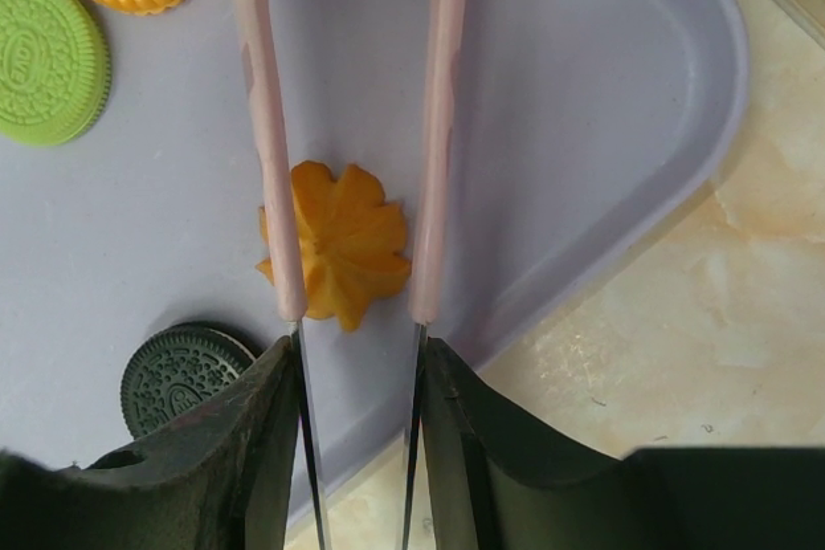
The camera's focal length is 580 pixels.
1. Pulling the black round toward the side edge of the photo it's closest to: right or left?
[1] right
[2] left
2
2. If you pull the black round toward the centre of the photo, on which side of it are you, right or left?
[1] right
[2] left
1
